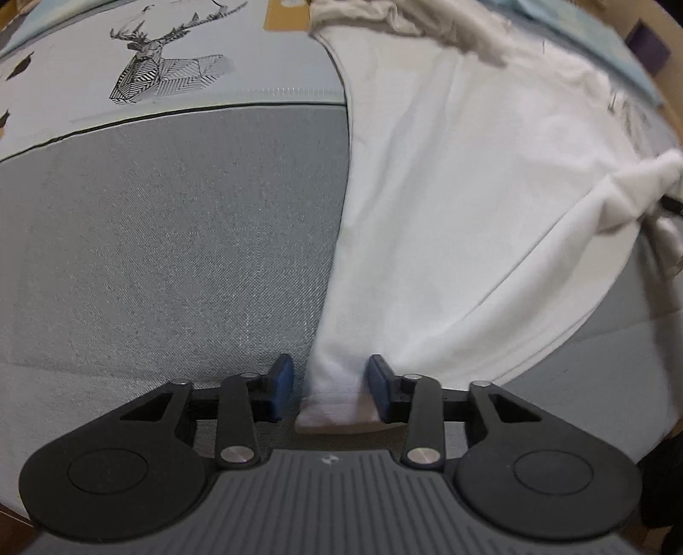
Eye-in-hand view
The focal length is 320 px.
the point at <306, 482> depth estimate: 5.3 cm.
measured depth of the point at <453, 373>: 15.1 cm.
the point at <366, 117> depth: 20.9 cm.
the point at <368, 385> camera depth: 14.0 cm.
the point at <318, 294> depth estimate: 17.0 cm.
